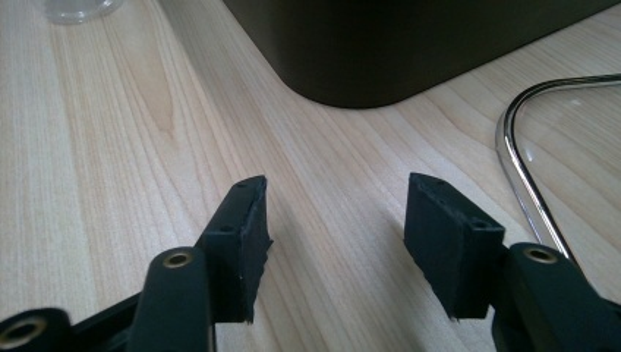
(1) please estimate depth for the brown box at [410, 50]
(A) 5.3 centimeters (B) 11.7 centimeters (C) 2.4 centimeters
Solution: (B) 11.7 centimeters
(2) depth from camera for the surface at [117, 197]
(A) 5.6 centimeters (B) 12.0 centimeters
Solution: (B) 12.0 centimeters
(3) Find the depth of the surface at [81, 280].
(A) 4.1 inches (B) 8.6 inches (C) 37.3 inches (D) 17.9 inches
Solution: (A) 4.1 inches
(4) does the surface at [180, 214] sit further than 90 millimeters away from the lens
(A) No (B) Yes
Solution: (B) Yes
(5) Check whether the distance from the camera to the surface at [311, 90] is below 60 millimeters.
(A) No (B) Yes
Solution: (A) No
